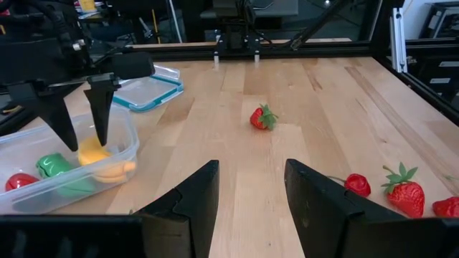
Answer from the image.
Operator: Suppose this photo were printed on window glass so it reads correctly from indoors. Seen from indoors, is the strawberry at (404, 190) to the left or right of the red cherry at (21, 179)?
Robot: Right.
Operator: Exchanging the red cherry at (21, 179) with the strawberry at (404, 190), does the red cherry at (21, 179) travel toward the image's left or right side?
Robot: Right.
